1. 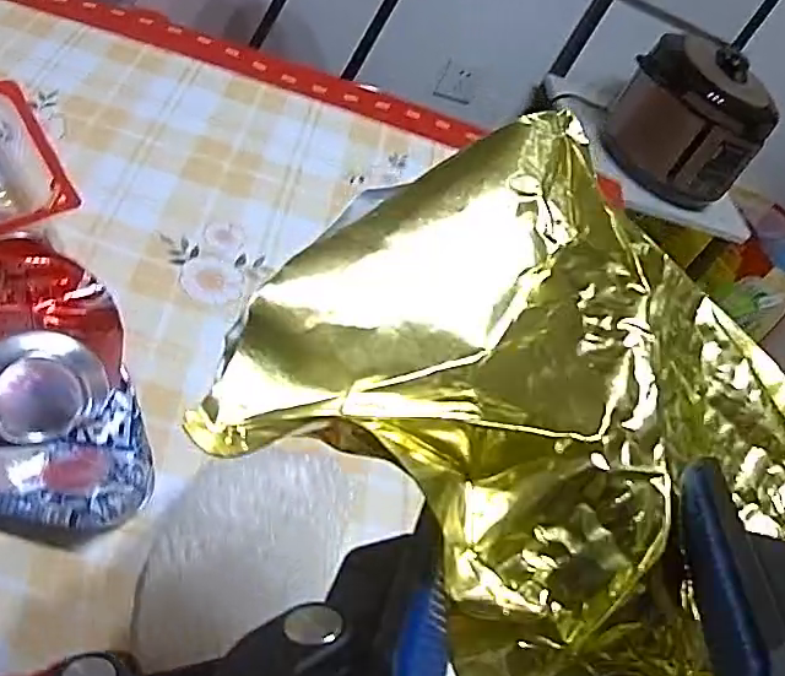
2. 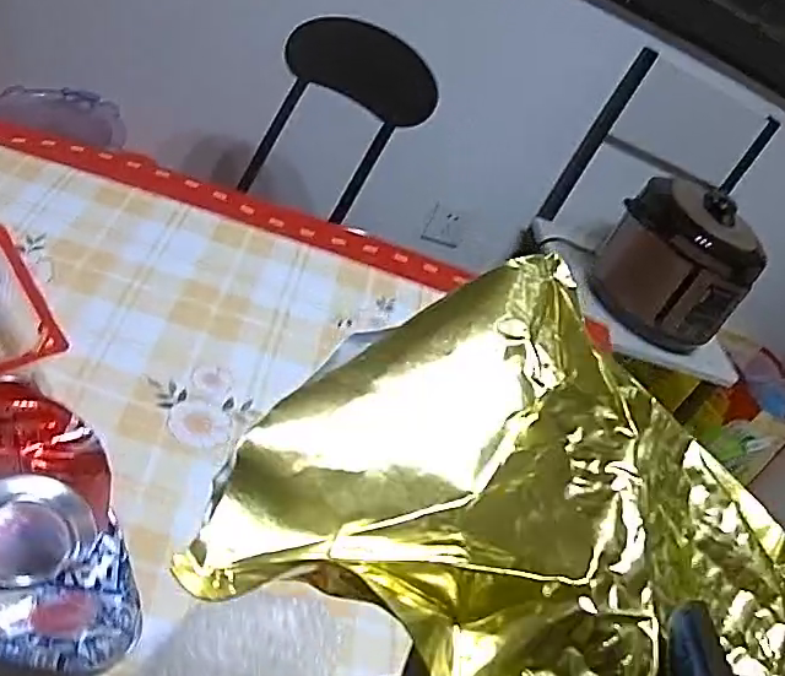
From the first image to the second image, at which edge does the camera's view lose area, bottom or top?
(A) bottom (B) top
A
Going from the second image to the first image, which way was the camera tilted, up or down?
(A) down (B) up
A
